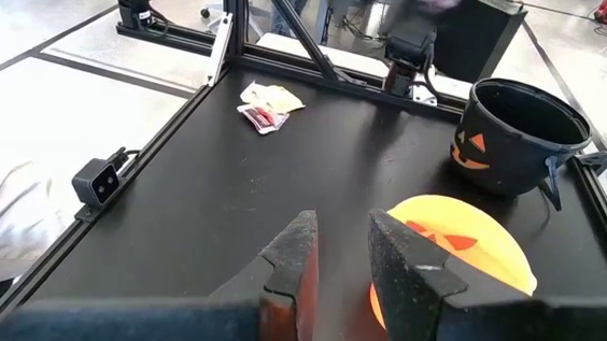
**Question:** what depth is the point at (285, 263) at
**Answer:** 71 millimetres

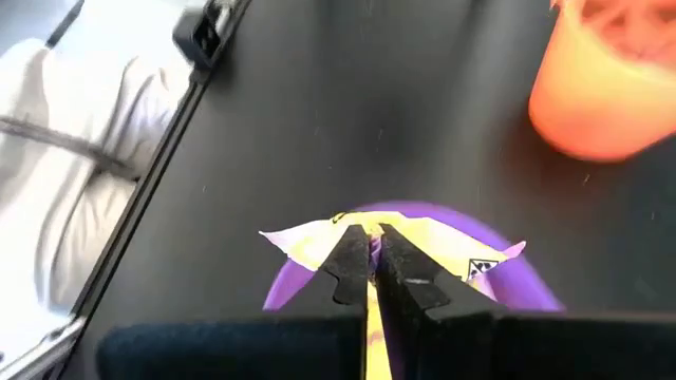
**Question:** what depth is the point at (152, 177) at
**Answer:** 356 millimetres

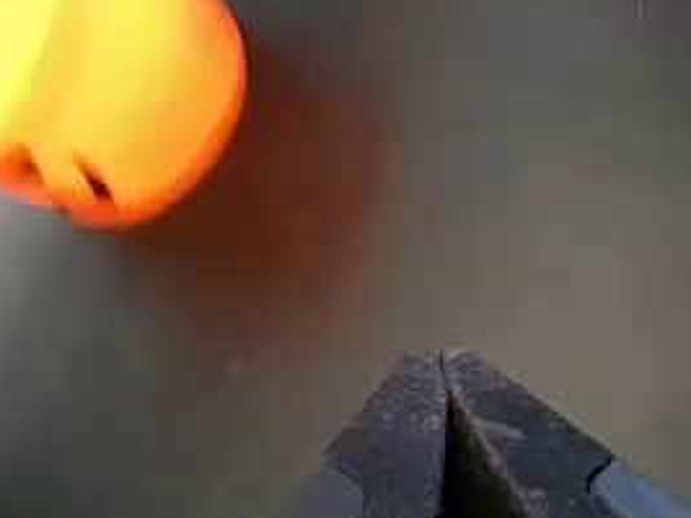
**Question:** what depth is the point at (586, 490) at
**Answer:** 67 millimetres

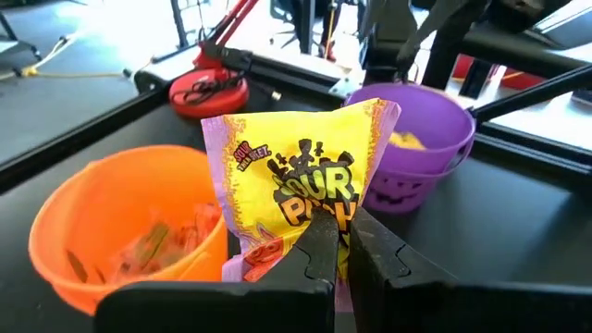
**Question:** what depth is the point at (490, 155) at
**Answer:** 479 millimetres

